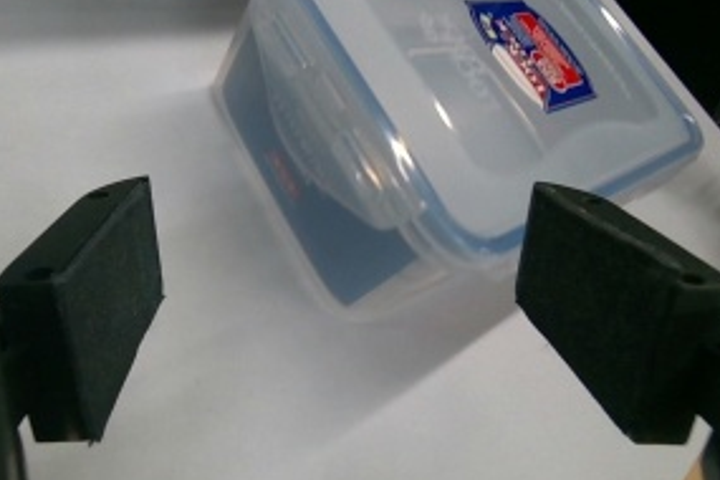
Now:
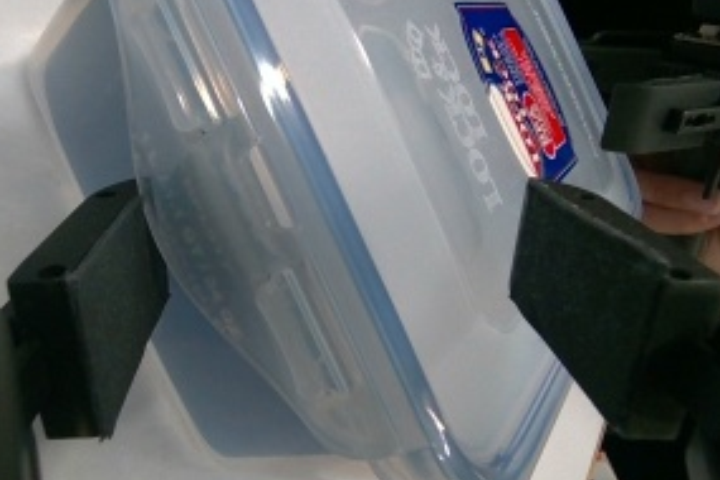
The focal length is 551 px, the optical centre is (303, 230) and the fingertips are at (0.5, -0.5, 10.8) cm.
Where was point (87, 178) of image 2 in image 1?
[250, 142]
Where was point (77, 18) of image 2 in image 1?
[239, 49]
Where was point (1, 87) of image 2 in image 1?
[199, 99]
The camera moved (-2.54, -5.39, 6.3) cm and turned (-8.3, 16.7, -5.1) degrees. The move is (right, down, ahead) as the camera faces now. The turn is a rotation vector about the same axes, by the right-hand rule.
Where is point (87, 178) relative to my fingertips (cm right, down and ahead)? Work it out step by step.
Same point in image 1: (250, 142)
Lens distortion: small
Corrected for the turn = (250, 142) rotated by (8.3, -16.7, 5.1) degrees = (86, 35)
Disparity in y = 35 - 178 = -143 px
Pixels from centre = 35 - 230 = -195 px
Depth = (focal length * move down - pixels from centre * move ahead) / disparity = (551 * (-5.39) - (-195) * 6.3) / (-143) = (-2969.89 - (-1228.5)) / (-143) = -1741.39 / (-143) = 12.2 cm
Right of the camera = (x - centre x) * depth / focal length = (87 - 303) * 12.2 / 551 = -4.8 cm
Down from the camera = (y - centre y) * depth / focal length = (178 - 230) * 12.2 / 551 = -1.2 cm
Offset = (right, down, depth) - fingertips = (-4.8, -1.2, 12.2) - (0.5, -0.5, 10.8) = (-5.3, -0.7, 1.4) cm
Between the fingers? no
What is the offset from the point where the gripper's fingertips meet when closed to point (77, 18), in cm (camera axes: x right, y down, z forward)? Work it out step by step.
Same point in image 1: (239, 49)
Lens distortion: small
Corrected for the turn = (239, 49) rotated by (8.3, -16.7, 5.1) degrees = (79, -78)
Disparity in y = -78 - 18 = -96 px
Pixels from centre = -78 - 230 = -308 px
Depth = (focal length * move down - pixels from centre * move ahead) / disparity = (551 * (-5.39) - (-308) * 6.3) / (-96) = (-2969.89 - (-1940.4)) / (-96) = -1029.49 / (-96) = 10.7 cm
Right of the camera = (x - centre x) * depth / focal length = (77 - 303) * 10.7 / 551 = -4.4 cm
Down from the camera = (y - centre y) * depth / focal length = (18 - 230) * 10.7 / 551 = -4.1 cm
Offset = (right, down, depth) - fingertips = (-4.4, -4.1, 10.7) - (0.5, -0.5, 10.8) = (-4.9, -3.6, -0.1) cm
Between the fingers? no
